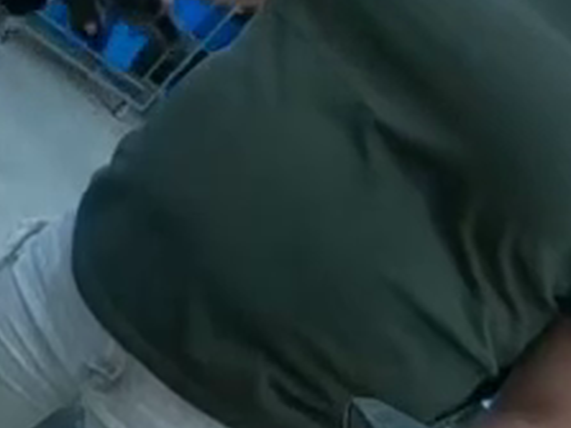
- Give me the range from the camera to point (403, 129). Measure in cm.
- 52.9 centimetres
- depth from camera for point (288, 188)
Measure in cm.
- 53.0 centimetres
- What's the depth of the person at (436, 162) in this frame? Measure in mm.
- 526 millimetres
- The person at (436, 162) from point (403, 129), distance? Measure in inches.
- 1.1 inches
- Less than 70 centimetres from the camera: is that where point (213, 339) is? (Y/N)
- Y
